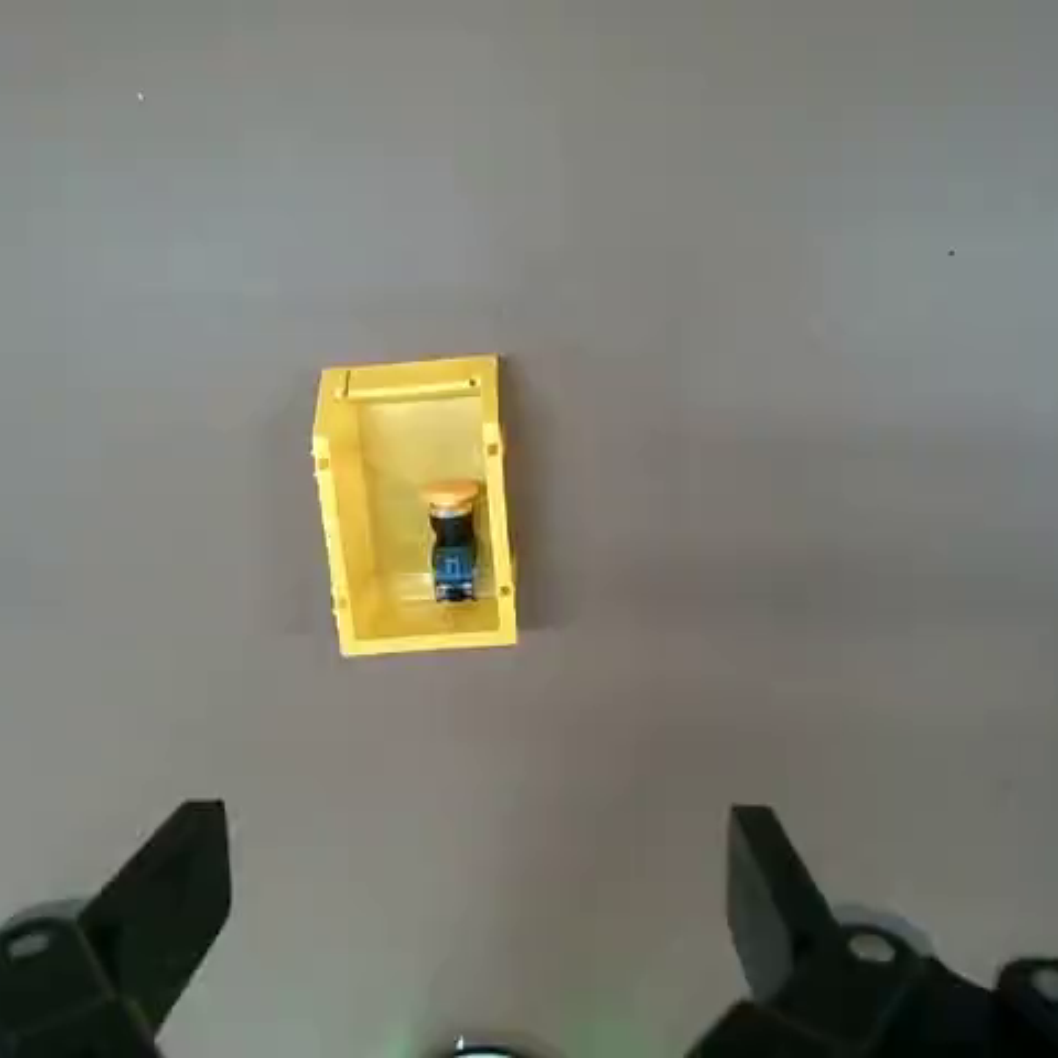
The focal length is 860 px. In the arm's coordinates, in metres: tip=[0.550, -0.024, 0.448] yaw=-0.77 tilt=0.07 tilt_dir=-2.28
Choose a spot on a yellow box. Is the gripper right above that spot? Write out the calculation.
Yellow box: at (349, 532)
Spot straight below the gripper: (524, 489)
Error right in the image ≈ -0.113 m
Error up in the image ≈ -0.022 m
Image right, in the arm's axes = (cos(yaw), sin(yaw)) = (cos(-0.77), sin(-0.77)) = (0.718, -0.696)
Image up, in the arm's axes = (-sin(yaw), cos(yaw)) = (0.696, 0.718)
Move = error right × image right + error up × image up = -0.113 × (0.718, -0.696) + (-0.022) × (0.696, 0.718) = (-0.096, 0.063) m
Goal = tip + move = (0.550, -0.024) + (-0.096, 0.063) = (0.454, 0.039) m
Length of the move = √((-0.096)² + 0.063²) = 0.115 m
Lined up (within 0.02 m)? 0.115 ≥ 0.02, so no
